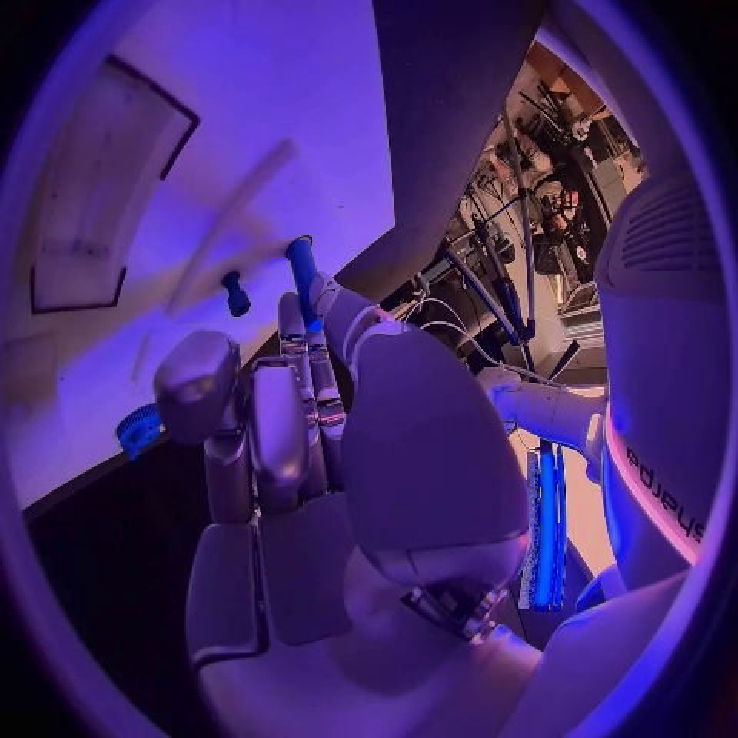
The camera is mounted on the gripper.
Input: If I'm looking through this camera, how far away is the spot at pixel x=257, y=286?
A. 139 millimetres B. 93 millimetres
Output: A
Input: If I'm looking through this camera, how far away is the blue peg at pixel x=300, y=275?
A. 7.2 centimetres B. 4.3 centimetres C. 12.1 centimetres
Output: C
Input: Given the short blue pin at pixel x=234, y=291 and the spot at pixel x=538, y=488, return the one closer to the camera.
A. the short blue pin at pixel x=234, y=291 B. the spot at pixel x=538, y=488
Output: A
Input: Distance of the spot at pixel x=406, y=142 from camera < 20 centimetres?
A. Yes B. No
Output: A
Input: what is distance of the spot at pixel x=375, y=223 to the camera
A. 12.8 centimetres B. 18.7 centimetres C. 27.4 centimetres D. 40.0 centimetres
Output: B
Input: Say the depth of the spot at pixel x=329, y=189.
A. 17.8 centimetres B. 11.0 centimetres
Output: B
